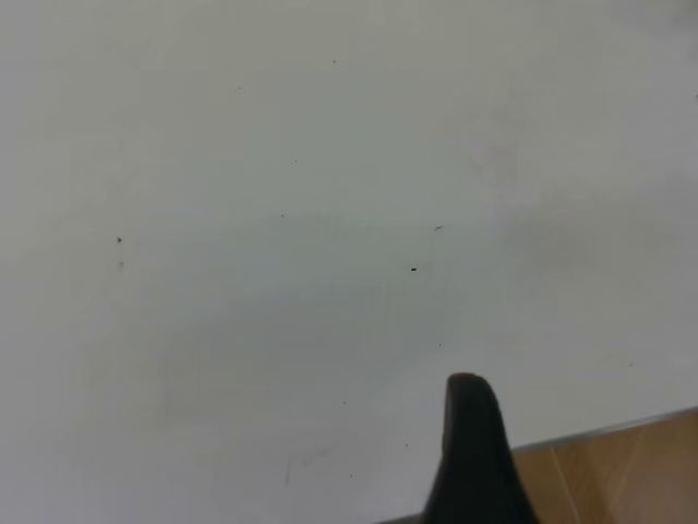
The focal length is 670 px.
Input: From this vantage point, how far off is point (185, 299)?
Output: about 0.459 meters
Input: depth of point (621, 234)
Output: about 0.484 meters
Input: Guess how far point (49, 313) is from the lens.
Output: about 0.454 meters
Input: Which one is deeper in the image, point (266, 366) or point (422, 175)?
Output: point (422, 175)
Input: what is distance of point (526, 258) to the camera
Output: about 0.475 meters
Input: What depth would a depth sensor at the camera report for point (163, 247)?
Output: about 0.476 meters
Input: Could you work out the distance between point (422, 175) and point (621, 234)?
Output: about 0.149 meters
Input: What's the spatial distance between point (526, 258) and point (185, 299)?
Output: about 0.239 meters
